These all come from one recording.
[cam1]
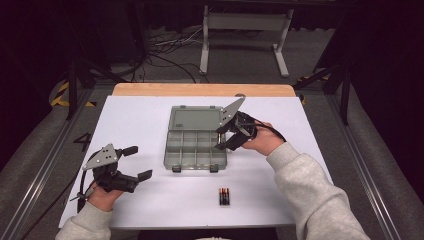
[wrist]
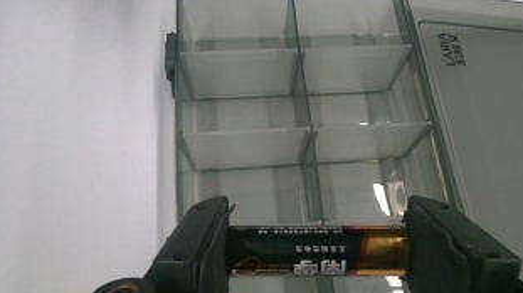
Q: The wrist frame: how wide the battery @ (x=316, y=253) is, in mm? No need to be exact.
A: 11 mm
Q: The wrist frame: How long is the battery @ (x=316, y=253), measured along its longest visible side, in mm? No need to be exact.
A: 42 mm
